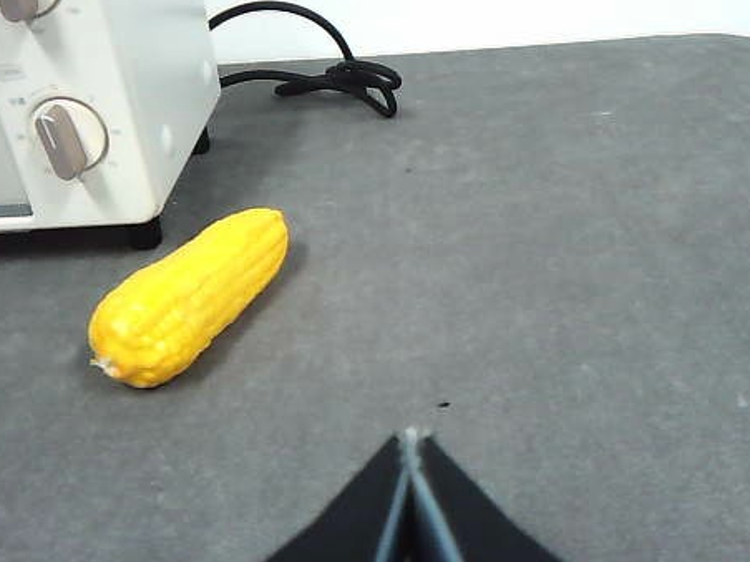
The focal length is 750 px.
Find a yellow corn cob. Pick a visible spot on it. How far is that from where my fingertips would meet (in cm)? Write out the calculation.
Where the fingertips would meet: pixel (415, 451), depth ≈ 13.4 cm
Yellow corn cob: pixel (189, 299), depth ≈ 32.7 cm
Ahead = object depth − fingertip depth = 32.7 − 13.4 = 19.3 cm
Right of the fingertips ≈ -9.9 cm
Down from the fingertips ≈ -3.0 cm
Total distance = √(ahead² + right² + down²) = √(19.3² + (-9.9)² + (-3.0)²) = 21.9 cm
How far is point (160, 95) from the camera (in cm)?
41.8
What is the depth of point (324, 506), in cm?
27.2
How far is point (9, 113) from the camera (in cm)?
36.3
